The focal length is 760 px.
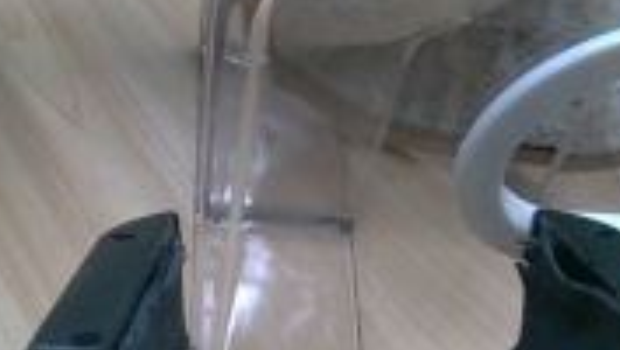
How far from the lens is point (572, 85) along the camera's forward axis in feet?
0.322

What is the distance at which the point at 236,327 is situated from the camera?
20.4 cm

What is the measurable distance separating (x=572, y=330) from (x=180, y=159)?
0.558ft

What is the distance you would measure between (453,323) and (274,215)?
2.41 inches

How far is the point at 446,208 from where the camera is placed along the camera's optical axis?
0.792 ft

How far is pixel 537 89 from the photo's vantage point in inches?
3.83

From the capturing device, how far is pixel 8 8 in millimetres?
279

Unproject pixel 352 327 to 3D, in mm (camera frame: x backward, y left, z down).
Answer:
(-209, -12, 42)

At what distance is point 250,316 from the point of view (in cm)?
20.7

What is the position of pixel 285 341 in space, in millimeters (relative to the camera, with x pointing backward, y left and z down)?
(-203, 7, 45)

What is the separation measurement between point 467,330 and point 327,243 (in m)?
0.047

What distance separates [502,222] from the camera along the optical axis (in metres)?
0.116

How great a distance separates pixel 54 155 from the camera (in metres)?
0.234

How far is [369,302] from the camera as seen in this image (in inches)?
8.47

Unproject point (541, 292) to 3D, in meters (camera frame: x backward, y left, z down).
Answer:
(-0.099, -0.030, 0.015)
